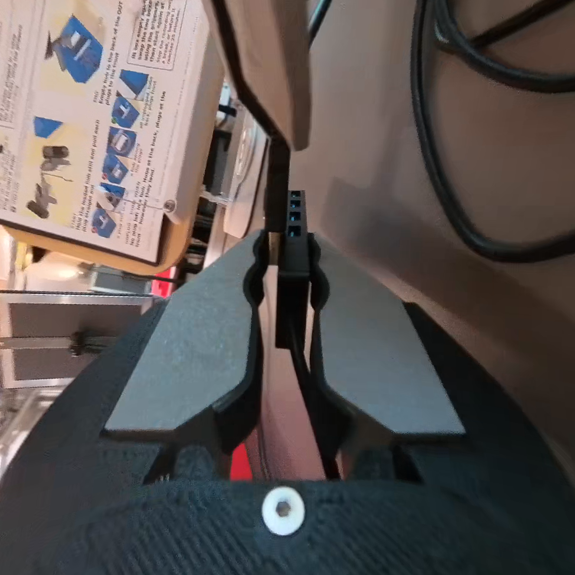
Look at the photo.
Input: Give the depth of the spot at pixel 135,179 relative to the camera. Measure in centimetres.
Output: 34.9 centimetres
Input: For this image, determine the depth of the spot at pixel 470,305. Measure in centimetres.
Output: 11.6 centimetres
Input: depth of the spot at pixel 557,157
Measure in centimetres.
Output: 9.5 centimetres
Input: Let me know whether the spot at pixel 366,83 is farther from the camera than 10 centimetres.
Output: yep
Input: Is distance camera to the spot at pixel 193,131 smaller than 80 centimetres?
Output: yep
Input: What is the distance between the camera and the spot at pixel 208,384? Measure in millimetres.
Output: 74 millimetres
